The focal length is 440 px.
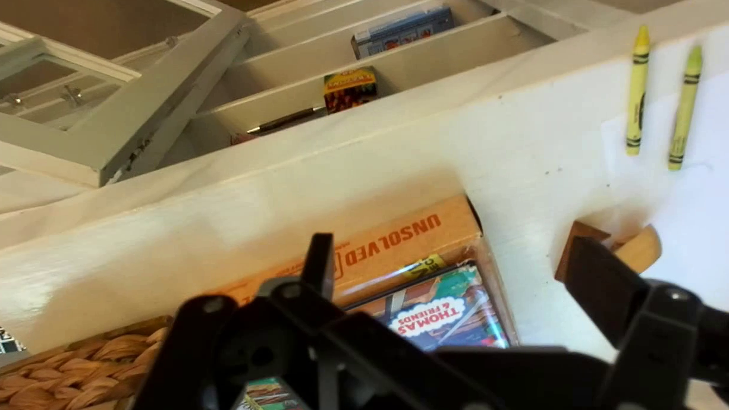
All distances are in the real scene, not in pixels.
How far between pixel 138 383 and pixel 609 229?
38.0cm

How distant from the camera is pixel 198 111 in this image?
2.405 feet

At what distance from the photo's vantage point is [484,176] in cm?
32.2

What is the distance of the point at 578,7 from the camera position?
1.563 feet

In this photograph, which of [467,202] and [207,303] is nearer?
[207,303]

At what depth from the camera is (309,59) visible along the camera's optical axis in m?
0.905

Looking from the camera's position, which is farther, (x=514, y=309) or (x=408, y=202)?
(x=514, y=309)

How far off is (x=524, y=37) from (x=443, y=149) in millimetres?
434

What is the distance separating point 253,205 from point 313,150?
0.204ft

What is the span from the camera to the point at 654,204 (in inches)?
13.70

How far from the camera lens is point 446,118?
29.5 centimetres

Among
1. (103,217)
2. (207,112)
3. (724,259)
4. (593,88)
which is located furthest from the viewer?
(207,112)

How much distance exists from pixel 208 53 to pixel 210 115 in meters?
0.187

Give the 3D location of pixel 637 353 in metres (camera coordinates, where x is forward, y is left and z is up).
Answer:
(0.086, -0.054, -0.029)

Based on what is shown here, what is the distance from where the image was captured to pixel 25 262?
0.333 meters

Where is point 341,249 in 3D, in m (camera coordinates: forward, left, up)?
(0.320, 0.017, -0.033)

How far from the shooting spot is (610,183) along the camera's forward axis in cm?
33.4

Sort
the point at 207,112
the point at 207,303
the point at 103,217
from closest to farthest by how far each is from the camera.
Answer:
the point at 207,303, the point at 103,217, the point at 207,112

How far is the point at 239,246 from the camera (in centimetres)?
34.1

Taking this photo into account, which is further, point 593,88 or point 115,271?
point 115,271

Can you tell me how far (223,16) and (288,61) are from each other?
27.5 cm

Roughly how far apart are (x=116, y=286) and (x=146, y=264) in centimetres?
3.5

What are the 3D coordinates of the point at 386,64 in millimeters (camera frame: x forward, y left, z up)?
(652, -33, 211)
